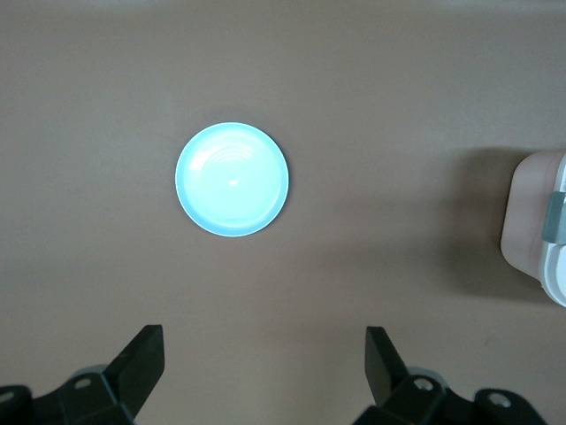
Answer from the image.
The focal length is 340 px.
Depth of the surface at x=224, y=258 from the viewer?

Around 59.2 cm.

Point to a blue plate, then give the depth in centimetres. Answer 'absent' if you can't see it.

x=231, y=179, 57.0 cm

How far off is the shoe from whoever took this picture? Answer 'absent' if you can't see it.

absent

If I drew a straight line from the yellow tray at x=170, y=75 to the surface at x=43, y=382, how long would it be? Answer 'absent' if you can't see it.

absent

